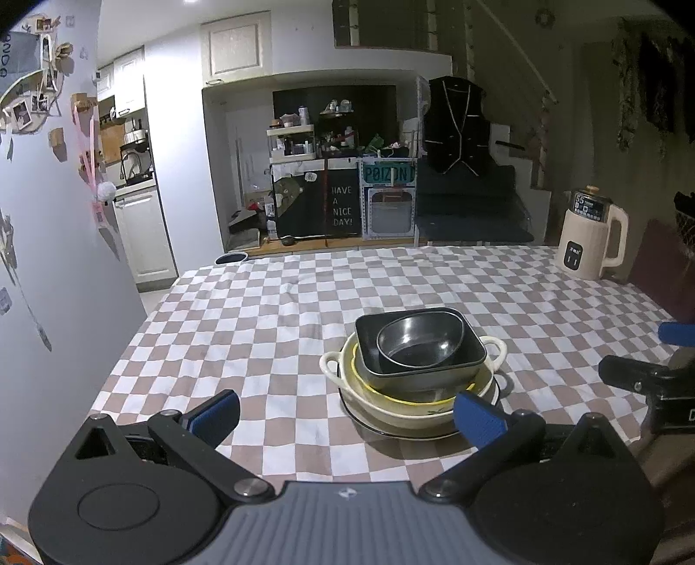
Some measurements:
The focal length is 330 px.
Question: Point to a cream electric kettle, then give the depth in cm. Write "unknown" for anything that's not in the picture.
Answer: <593, 237>, 60.5 cm

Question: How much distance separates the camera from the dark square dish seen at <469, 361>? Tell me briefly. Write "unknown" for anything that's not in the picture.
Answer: 33.3 cm from the camera.

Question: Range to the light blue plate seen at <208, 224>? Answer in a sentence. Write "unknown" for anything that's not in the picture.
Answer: unknown

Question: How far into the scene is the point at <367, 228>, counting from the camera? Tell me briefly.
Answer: Roughly 228.1 cm.

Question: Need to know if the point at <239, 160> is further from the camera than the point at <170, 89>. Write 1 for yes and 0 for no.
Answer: 1

